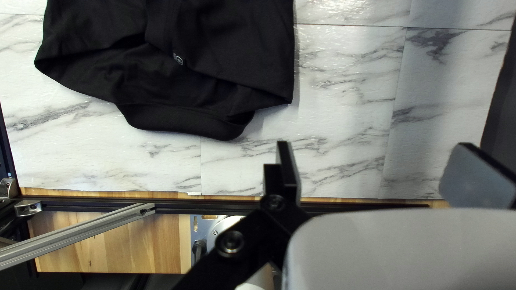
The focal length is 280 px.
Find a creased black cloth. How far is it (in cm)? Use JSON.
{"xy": [187, 60], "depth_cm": 38.6}
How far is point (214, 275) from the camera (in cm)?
8.5
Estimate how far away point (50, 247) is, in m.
0.372
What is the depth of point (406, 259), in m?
0.064
